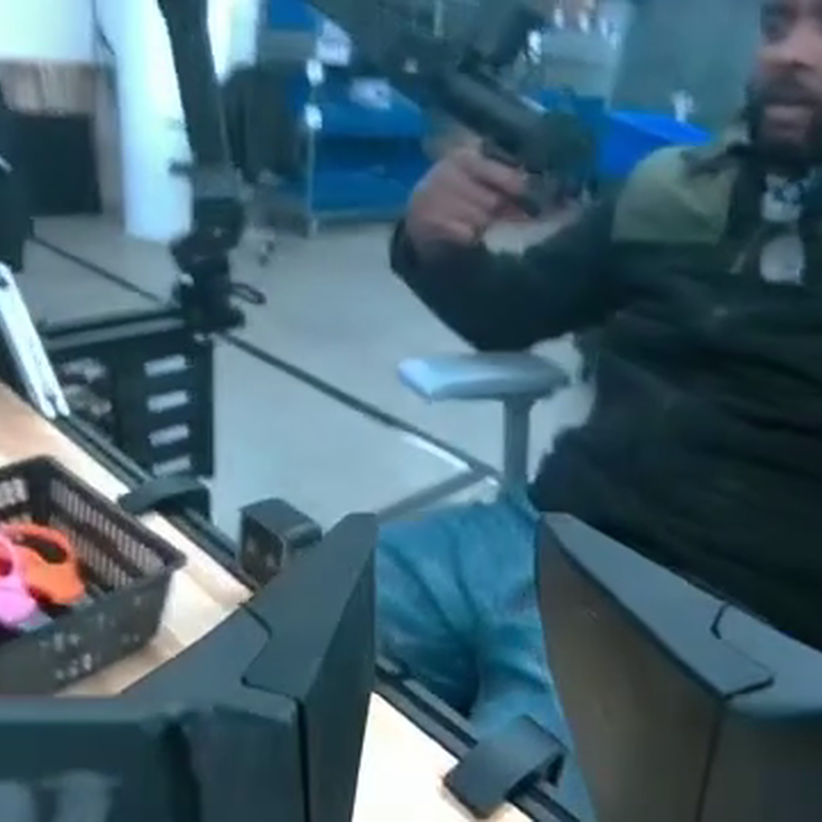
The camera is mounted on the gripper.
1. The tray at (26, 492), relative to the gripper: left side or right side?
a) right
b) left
b)
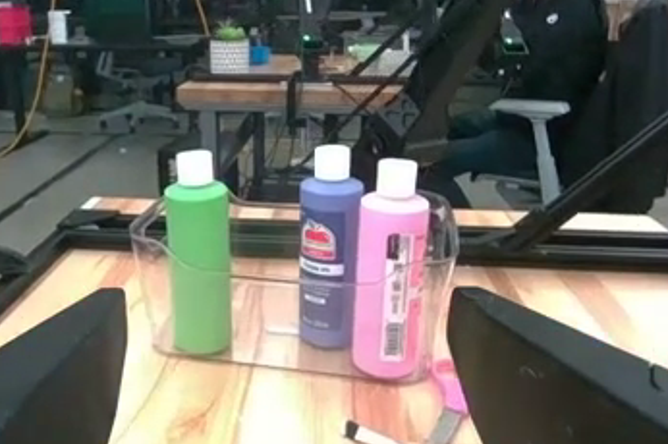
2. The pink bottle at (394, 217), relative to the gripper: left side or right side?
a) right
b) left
a)
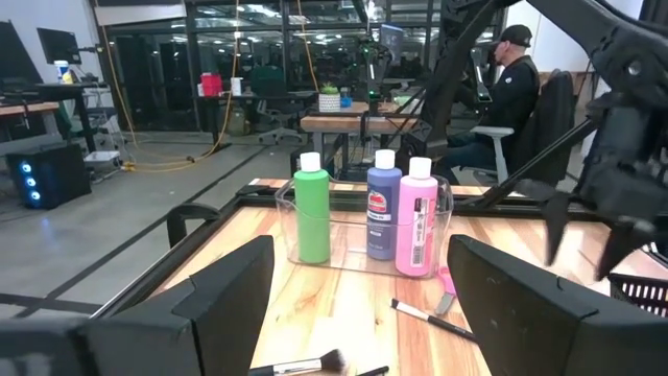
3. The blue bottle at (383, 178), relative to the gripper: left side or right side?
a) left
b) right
b)
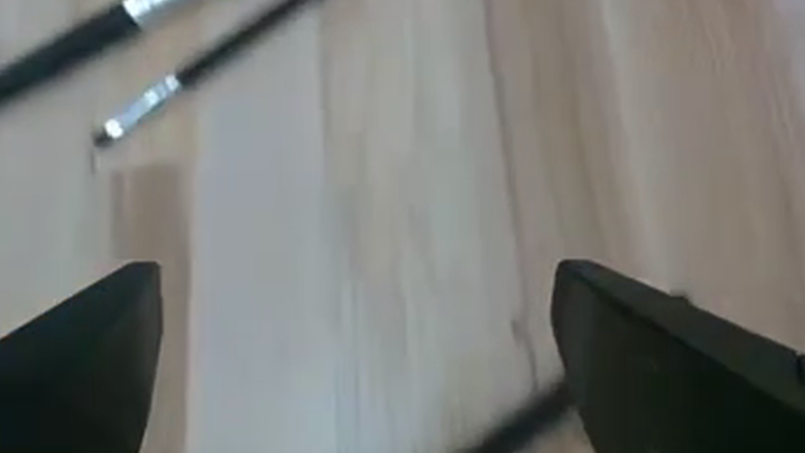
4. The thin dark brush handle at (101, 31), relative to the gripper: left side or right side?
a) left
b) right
a)
